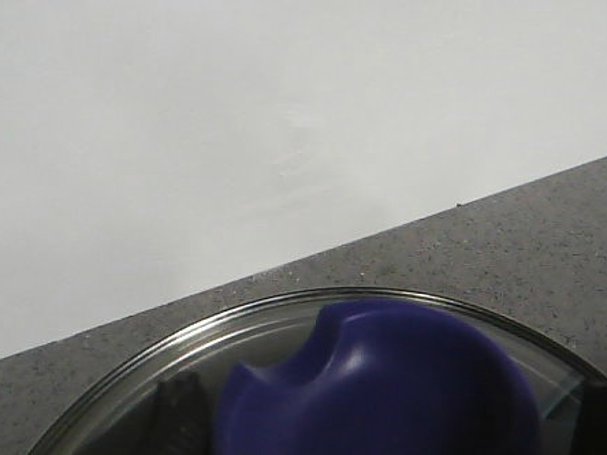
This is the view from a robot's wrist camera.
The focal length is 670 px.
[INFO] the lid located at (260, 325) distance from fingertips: 9.8 centimeters
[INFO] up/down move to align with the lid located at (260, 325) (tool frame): down 2.6 centimeters
